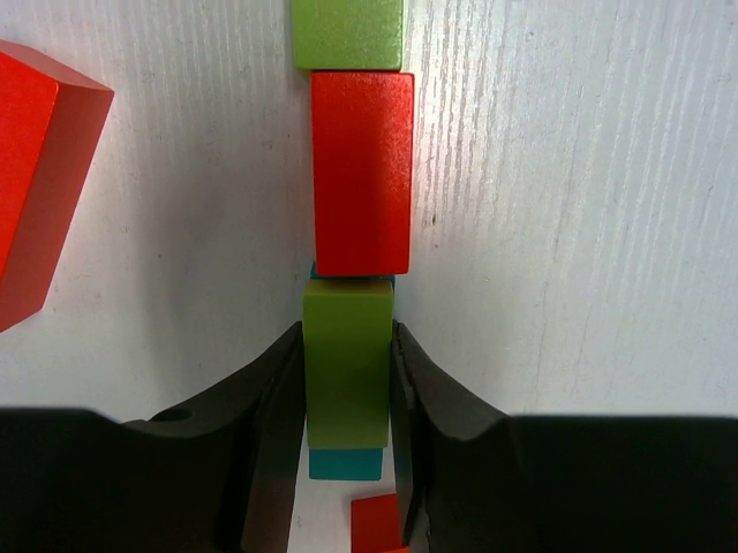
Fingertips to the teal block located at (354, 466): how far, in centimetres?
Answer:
About 4.4 cm
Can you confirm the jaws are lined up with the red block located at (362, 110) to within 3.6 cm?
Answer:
No
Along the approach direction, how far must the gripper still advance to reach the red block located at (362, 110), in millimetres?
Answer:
About 17 mm
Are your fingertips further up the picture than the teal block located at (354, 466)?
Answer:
Yes
